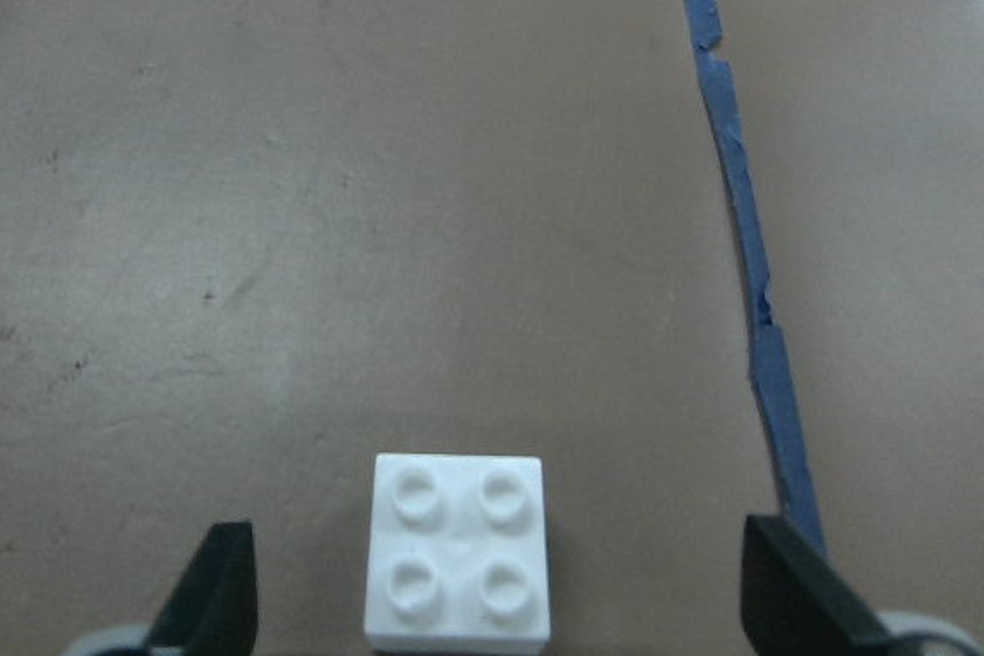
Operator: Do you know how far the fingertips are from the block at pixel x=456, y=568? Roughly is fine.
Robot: The fingertips are 0.02m from the block at pixel x=456, y=568.
